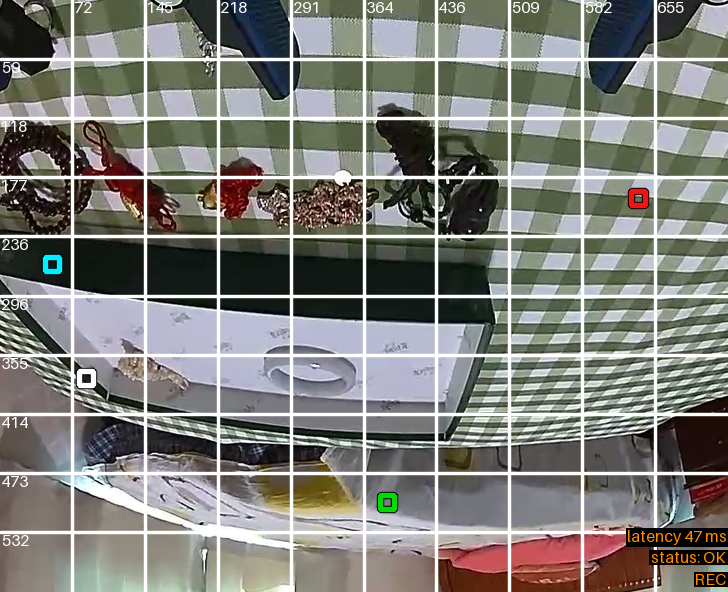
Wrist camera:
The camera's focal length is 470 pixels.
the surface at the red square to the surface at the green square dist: 601 millimetres
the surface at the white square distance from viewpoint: 375 millimetres
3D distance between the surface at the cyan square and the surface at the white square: 183 millimetres
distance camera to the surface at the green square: 658 millimetres
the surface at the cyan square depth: 236 millimetres
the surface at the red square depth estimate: 185 millimetres
